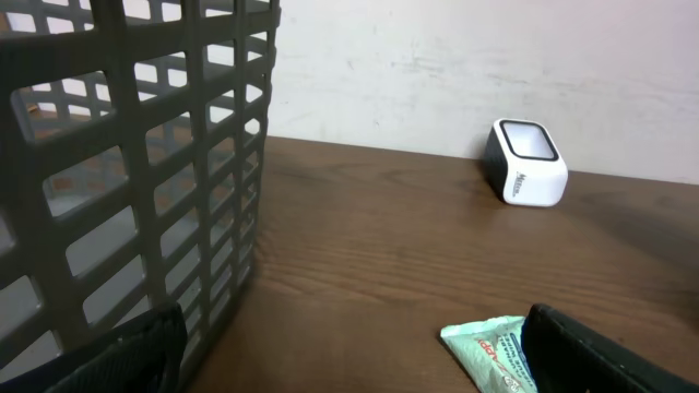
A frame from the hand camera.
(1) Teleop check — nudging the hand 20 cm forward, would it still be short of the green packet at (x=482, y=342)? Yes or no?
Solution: No
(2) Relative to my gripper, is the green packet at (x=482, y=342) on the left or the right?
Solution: right
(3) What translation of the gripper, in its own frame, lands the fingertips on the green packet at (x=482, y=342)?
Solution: Right 10.1 cm, then down 14.6 cm, then forward 12.3 cm
